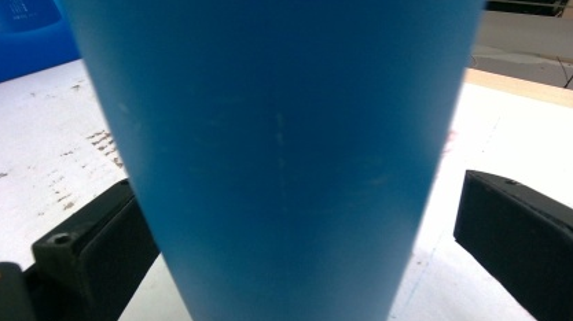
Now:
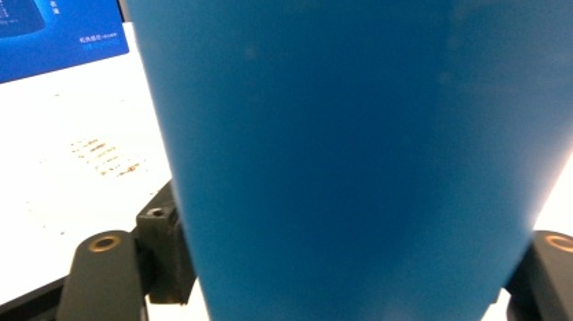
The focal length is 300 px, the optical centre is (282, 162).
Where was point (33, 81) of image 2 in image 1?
[54, 72]
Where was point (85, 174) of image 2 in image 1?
[106, 166]
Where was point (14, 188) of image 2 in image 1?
[45, 179]
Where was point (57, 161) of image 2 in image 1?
[80, 153]
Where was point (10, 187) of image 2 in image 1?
[42, 177]
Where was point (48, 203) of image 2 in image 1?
[75, 193]
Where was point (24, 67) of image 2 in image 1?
[44, 59]
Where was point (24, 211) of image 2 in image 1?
[55, 200]
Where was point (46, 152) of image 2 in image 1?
[70, 145]
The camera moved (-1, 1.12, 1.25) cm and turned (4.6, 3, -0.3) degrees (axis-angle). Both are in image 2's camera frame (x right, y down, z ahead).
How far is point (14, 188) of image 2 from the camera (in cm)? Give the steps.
Same point in image 1: (45, 179)
Lens distortion: small
Without the rotation = (45, 179) rotated by (-4.6, -3, 0.3) degrees = (16, 203)
Parallax in y = 203 - 188 = 15 px
Pixels from centre = 203 - 162 = 41 px
Depth = (focal length × move down - pixels from centre × move ahead) / parallax = (300 × 1.12 - 41 × 1.25) / 15 = (336 - 51.25) / 15 = 284.75 / 15 = 19.0 cm
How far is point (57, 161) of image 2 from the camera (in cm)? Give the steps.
Same point in image 1: (80, 153)
Lens distortion: small
Without the rotation = (80, 153) rotated by (-4.6, -3, 0.3) degrees = (56, 176)
Parallax in y = 176 - 161 = 15 px
Pixels from centre = 176 - 162 = 14 px
Depth = (focal length × move down - pixels from centre × move ahead) / parallax = (300 × 1.12 - 14 × 1.25) / 15 = (336 - 17.5) / 15 = 318.5 / 15 = 21.2 cm
